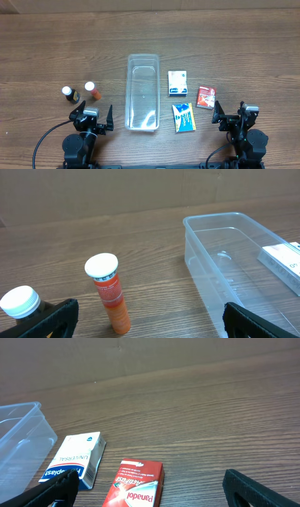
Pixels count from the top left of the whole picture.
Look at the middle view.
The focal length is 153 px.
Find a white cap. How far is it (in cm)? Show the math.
Position in the image: (102, 265)
Edge pixels: (85, 270), (117, 260)
Size in the image = sqrt((117 - 85)^2 + (270 - 260)^2) = 34 px
Physical size ≈ 3.3 cm
Distance = focal length * physical size / size in the image = 153 * 3.3 / 34 = 14.8 cm
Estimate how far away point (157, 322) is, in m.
0.244
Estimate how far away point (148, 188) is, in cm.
55.4
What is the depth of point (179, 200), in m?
0.600
